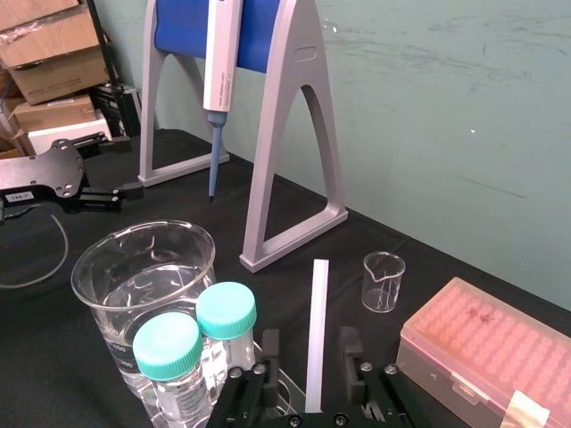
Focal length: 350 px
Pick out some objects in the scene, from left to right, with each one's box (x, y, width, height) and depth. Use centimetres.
cardboard box: [0, 6, 99, 62]; 141.9 cm
cardboard box: [10, 47, 99, 58]; 146.7 cm
cardboard box: [13, 95, 82, 38]; 147.6 cm
white box: [29, 110, 83, 44]; 142.4 cm
small glass beaker: [71, 220, 144, 178]; 28.1 cm
glass bottle with teal cap: [133, 312, 78, 116]; 17.6 cm
pipette stand: [139, 0, 209, 272]; 30.2 cm
glass bottle with teal cap: [196, 282, 61, 103]; 19.5 cm
pipette: [203, 0, 40, 202]; 33.4 cm
white plastic strip: [305, 259, 24, 154]; 15.8 cm
small glass beaker: [361, 251, 44, 62]; 35.4 cm
pink pipette tip box: [397, 278, 174, 150]; 25.7 cm

